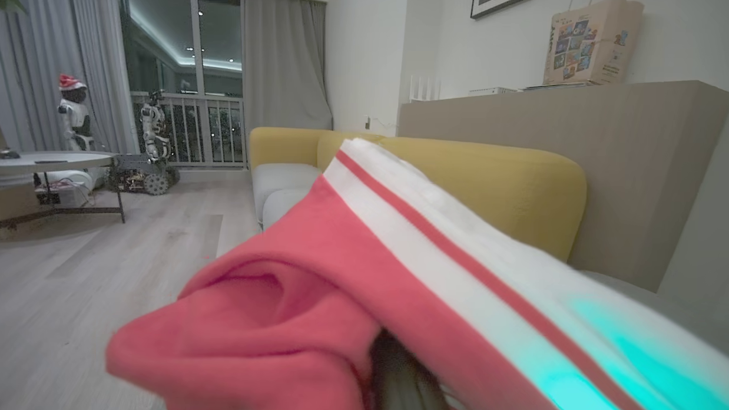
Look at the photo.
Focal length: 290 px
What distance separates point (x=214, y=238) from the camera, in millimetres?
About 1854 millimetres
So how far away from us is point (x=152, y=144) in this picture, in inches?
About 111.1 inches
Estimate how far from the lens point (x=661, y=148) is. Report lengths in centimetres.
About 72.1 centimetres
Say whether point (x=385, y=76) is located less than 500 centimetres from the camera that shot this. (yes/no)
Yes
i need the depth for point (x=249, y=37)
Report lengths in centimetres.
About 331.6 centimetres
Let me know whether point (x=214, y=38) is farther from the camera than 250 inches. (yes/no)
No
